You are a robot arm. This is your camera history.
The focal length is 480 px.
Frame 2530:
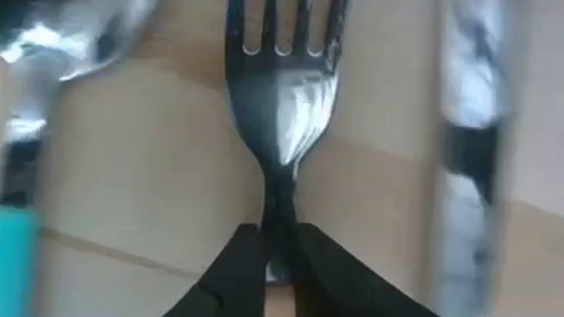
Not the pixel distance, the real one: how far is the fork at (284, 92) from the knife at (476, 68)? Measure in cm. 4 cm
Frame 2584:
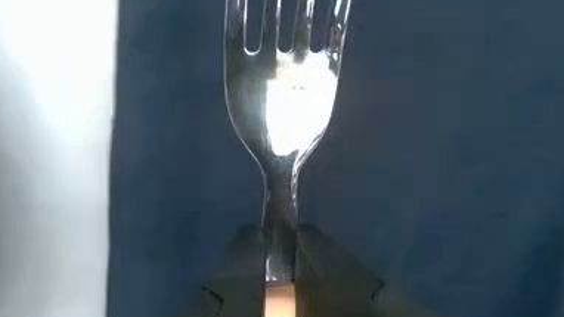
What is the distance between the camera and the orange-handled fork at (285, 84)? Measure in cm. 11 cm
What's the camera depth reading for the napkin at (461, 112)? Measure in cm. 12 cm
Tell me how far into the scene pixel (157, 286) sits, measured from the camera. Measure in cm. 13 cm
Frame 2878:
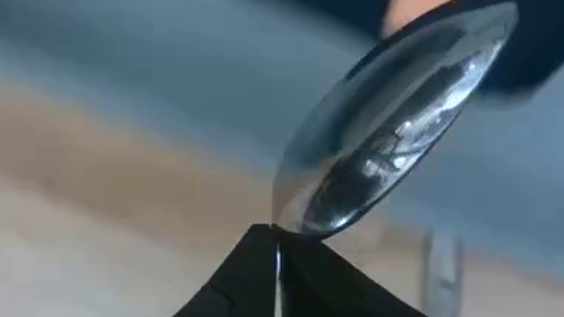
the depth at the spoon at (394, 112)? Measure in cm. 10 cm
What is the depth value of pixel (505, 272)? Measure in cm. 22 cm
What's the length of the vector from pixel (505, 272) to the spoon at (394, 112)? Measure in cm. 15 cm
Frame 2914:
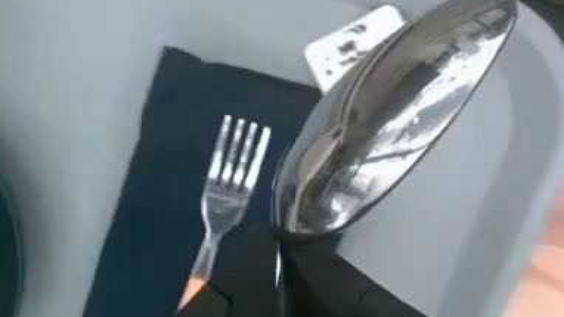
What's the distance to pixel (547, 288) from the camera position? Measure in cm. 27 cm
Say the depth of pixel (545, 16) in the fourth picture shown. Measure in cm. 24 cm
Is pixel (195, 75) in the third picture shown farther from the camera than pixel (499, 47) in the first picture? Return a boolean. true
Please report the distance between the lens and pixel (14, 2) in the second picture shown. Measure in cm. 12 cm
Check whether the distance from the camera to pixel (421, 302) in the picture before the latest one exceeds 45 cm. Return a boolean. false
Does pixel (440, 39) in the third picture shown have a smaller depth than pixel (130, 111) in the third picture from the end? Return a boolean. true
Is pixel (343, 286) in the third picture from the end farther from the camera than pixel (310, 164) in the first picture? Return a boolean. false
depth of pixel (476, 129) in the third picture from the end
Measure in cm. 12 cm
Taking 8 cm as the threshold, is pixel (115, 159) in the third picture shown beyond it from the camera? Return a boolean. true
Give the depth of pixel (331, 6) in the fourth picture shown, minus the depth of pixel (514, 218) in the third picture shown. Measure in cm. 6 cm
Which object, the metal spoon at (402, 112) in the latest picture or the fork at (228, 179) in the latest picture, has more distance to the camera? the fork
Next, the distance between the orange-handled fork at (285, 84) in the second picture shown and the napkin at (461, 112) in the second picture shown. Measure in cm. 5 cm
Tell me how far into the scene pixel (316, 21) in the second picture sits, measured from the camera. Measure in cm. 11 cm
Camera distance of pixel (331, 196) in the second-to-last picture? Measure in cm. 10 cm
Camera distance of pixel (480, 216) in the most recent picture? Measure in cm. 26 cm
